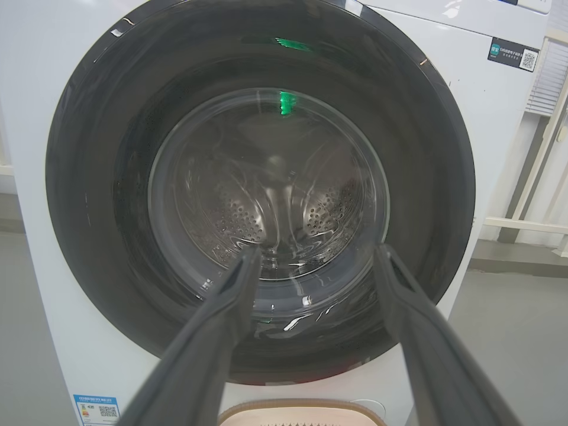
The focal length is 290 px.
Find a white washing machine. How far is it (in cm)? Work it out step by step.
Position in the image: (228, 125)
Edges: (22, 213), (484, 213)
Span in the image = 484 - 22 = 462 px
Actual span ≈ 58.1 cm
Distance = focal length × actual span / span in the image = 290 × 58.1 / 462 = 36.5 cm
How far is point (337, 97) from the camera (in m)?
0.31
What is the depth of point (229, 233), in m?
0.41
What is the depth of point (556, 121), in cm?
121.1
